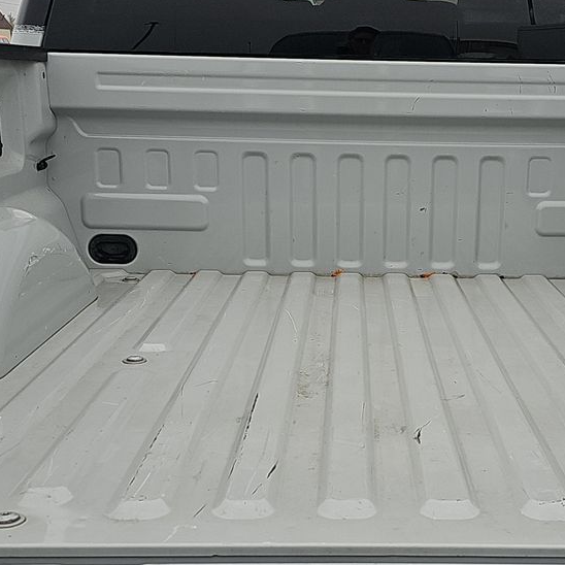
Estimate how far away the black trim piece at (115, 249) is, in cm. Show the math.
Edge pixels: (87, 249), (137, 249)
Real span ≈ 12.8 cm
Span in the image = 137 - 87 = 50 px
Focal length ≈ 1100 px
Distance from the camera = focal length · real span / span in the image = 1100 · 12.8 / 50 = 281.6 cm
